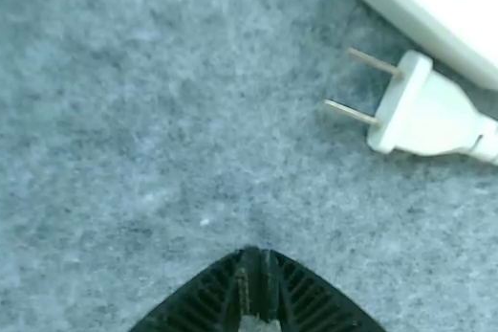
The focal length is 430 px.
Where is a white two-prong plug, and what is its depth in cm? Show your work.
Pixel: (427, 118)
Opposite edges: (401, 149), (454, 83)
Size in pixels = sqrt((454 - 401)^2 + (149 - 83)^2) = 85 px
True size: about 1.9 cm
Distance from the camera = focal length * true size / size in pixels = 430 * 1.9 / 85 = 9.6 cm
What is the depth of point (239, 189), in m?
0.115
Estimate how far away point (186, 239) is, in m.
0.119
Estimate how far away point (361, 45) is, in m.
0.108
